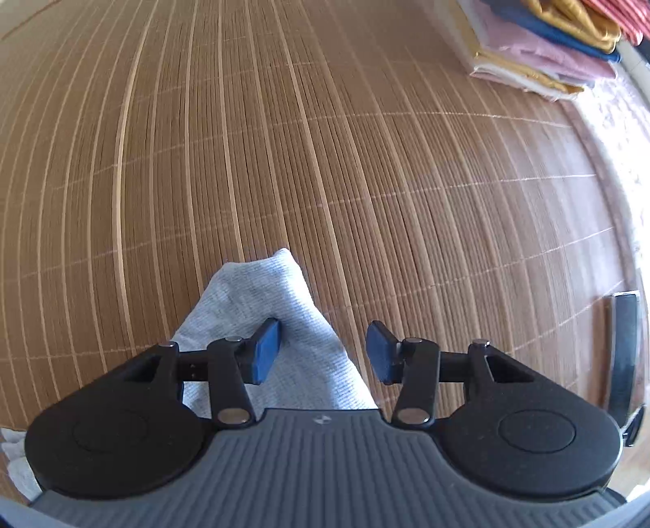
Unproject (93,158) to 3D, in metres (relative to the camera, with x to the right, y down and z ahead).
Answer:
(-0.163, -0.079, 0.159)

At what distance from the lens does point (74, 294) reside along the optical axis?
0.142 metres

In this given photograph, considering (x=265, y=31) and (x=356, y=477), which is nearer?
(x=356, y=477)

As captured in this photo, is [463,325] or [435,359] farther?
[463,325]

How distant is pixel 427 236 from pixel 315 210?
6.9 cm

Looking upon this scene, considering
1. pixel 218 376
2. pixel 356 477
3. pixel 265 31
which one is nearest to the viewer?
pixel 356 477

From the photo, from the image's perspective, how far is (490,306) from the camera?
174 millimetres

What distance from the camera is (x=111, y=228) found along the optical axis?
0.501 ft

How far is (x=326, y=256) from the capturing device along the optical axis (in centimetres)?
16.6

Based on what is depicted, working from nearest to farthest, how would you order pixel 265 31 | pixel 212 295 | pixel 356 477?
pixel 356 477 → pixel 212 295 → pixel 265 31

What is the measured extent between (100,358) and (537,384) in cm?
20.4

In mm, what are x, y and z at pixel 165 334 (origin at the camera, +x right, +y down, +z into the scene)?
(-86, 35, 147)

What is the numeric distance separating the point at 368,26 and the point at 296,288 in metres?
0.249

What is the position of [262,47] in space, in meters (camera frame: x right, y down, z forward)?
(-0.049, -0.178, 0.192)

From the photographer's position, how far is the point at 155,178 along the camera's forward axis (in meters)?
0.162

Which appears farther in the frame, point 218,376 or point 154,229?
point 154,229

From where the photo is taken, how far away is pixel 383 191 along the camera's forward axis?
0.179 metres

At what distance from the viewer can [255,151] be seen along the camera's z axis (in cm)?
17.3

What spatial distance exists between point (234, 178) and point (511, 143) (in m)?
0.222

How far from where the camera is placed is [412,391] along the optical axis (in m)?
0.074

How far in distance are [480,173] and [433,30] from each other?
0.175 metres

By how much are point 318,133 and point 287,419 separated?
0.169 metres

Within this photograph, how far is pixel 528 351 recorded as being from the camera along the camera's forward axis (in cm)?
17.2
